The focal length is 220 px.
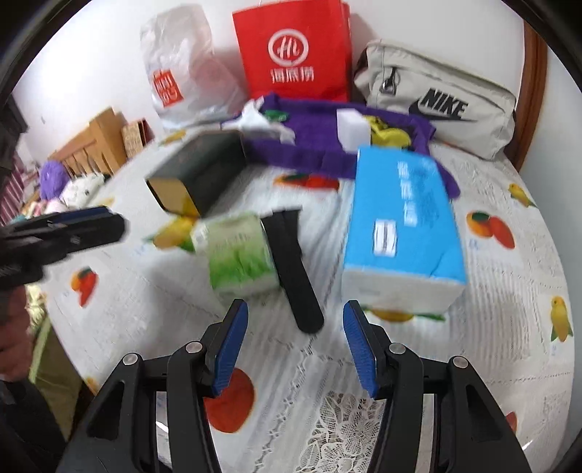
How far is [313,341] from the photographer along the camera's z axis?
0.514ft

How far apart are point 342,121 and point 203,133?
19.6cm

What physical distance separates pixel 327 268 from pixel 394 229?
7.5cm

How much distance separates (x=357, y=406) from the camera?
12.3 centimetres

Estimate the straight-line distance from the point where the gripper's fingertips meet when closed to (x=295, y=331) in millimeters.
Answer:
43

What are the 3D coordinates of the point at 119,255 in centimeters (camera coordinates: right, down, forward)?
(-23.4, 1.1, 23.0)

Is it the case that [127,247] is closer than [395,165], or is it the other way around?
[395,165]

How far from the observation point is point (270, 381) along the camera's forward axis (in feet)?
0.46

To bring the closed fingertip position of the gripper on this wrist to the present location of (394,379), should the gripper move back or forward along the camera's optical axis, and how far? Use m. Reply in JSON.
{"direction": "back", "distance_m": 0.070}

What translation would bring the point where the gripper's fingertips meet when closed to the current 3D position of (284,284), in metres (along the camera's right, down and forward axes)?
(-0.010, -0.006, 0.055)

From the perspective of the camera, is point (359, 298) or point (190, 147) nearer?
point (359, 298)

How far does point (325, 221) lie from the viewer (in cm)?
23.0

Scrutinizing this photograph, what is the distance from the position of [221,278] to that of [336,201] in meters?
0.15

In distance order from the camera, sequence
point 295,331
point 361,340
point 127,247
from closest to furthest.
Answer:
1. point 361,340
2. point 295,331
3. point 127,247

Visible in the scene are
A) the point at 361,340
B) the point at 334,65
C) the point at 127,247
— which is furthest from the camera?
the point at 334,65

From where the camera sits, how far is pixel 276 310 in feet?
0.57

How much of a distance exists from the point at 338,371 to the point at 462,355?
0.348 feet

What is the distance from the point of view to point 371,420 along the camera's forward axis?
0.11 m

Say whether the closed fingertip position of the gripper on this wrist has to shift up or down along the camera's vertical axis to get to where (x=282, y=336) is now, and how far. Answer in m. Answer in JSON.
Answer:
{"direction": "down", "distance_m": 0.031}

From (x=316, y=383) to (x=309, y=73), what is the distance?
0.51 meters

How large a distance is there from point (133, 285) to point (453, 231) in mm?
308

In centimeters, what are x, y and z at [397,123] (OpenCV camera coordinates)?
(18.7, -22.9, 33.6)

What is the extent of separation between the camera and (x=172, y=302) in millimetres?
185

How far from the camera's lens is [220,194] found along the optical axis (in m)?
0.27

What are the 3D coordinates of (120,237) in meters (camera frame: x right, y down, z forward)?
(-0.112, -0.007, 0.112)

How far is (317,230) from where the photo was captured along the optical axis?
0.22m
